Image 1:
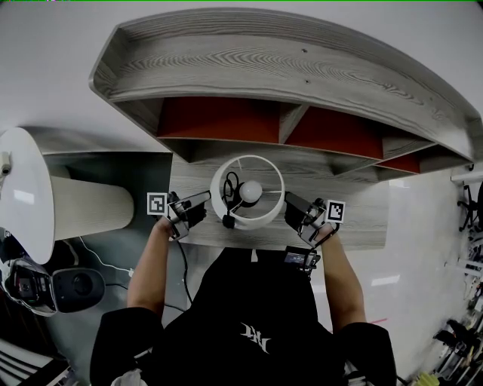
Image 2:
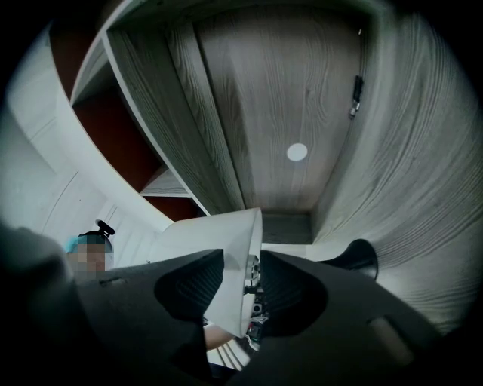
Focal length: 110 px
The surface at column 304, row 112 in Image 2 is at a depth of 18 cm.
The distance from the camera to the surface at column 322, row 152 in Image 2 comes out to 23 cm.
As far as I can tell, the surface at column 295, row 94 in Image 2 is 15 cm from the camera.
